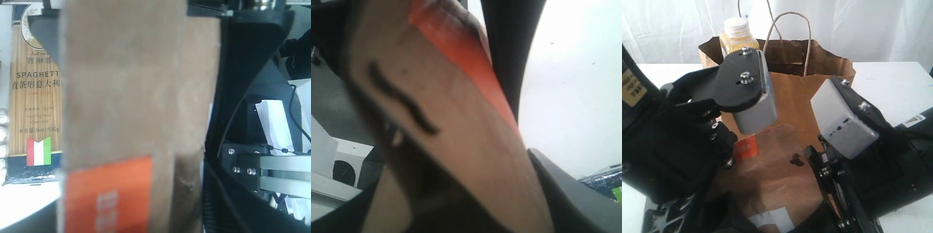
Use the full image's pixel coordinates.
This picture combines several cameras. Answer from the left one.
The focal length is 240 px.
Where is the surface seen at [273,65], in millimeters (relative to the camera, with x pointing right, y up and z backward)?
(243, 83, -495)

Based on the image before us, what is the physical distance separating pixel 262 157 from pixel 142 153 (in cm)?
28.2

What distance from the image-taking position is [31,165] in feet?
1.029

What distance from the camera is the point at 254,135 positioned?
46.7 cm

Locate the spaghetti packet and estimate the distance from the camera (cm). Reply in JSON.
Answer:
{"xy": [34, 97], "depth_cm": 33.3}

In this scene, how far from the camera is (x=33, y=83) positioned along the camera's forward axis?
337mm

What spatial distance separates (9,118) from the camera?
13.05 inches

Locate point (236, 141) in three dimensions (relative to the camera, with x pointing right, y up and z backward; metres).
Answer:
(0.164, -0.072, -0.481)

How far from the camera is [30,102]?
0.331 meters

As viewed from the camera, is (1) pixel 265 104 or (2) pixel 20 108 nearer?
(2) pixel 20 108

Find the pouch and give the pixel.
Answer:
[136,97]

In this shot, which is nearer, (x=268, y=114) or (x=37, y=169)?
(x=37, y=169)

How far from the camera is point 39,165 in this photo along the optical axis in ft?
1.034

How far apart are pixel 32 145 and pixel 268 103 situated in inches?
16.60

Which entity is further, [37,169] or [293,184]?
[37,169]

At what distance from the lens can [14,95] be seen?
1.088ft

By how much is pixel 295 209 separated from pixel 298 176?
0.210 meters

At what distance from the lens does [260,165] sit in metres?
0.305

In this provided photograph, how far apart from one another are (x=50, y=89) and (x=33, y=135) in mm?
67
